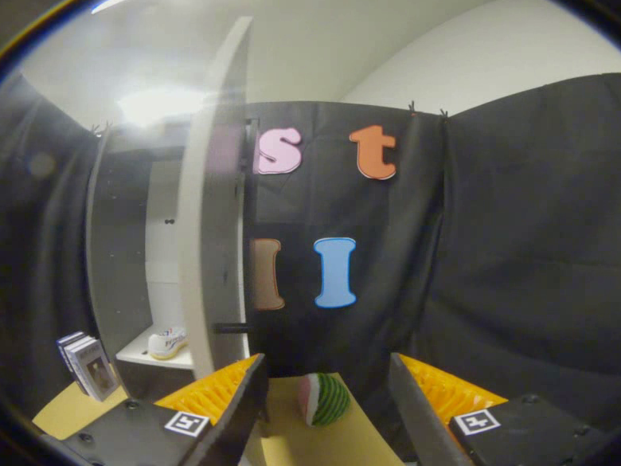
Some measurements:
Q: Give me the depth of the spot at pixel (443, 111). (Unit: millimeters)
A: 944 millimeters
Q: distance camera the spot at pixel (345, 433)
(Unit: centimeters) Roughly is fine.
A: 54 centimeters
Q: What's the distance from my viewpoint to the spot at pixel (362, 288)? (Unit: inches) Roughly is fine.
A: 38 inches
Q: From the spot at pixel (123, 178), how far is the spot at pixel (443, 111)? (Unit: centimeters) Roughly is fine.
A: 124 centimeters
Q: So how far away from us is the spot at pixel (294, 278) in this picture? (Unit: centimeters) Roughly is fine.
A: 96 centimeters
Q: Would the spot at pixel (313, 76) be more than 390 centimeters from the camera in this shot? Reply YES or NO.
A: NO
